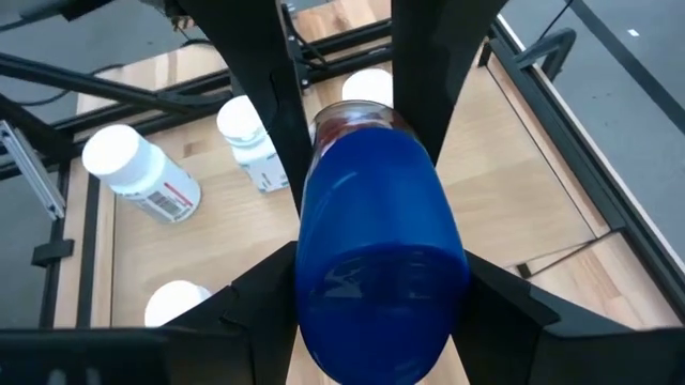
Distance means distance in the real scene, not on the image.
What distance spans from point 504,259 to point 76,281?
0.546m

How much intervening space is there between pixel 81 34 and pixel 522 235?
103.80 inches

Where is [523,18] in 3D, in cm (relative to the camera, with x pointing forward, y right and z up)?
(160.6, 86.3, 82.6)

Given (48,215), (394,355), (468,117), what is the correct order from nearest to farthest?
(394,355)
(468,117)
(48,215)

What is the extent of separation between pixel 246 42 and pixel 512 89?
321 mm

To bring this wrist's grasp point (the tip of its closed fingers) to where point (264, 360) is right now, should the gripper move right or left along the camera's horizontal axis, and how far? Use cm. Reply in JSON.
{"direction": "left", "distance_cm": 2.5}

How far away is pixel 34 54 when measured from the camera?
2037 mm

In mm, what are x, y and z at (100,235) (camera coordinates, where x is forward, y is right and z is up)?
(307, -214, -36)

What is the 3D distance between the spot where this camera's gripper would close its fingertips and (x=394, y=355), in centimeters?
3.3

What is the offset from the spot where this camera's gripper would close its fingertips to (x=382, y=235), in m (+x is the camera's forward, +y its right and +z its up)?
(-0.037, -0.002, 0.010)

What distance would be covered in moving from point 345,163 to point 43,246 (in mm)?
609

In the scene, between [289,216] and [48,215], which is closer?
[289,216]

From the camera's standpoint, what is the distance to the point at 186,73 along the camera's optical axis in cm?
61.9

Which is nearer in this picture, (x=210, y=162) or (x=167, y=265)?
(x=167, y=265)

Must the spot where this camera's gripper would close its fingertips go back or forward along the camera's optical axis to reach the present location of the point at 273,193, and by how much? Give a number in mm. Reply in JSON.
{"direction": "forward", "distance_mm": 219}

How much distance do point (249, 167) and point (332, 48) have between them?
1.234ft

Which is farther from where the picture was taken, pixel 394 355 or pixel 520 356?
pixel 394 355

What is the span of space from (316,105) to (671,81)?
1662 millimetres

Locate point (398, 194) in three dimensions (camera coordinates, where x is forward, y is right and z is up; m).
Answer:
(0.079, 0.013, 0.000)

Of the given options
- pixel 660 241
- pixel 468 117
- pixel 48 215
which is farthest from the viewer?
pixel 48 215

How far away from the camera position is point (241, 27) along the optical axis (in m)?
0.087

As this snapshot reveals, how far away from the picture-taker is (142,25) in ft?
6.594

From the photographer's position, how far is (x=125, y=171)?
10.17 inches

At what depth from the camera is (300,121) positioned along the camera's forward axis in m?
0.112

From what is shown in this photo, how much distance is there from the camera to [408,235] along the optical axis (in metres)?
0.072

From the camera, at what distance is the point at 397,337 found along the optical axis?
8.2 centimetres

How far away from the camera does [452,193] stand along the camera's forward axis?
1.002ft
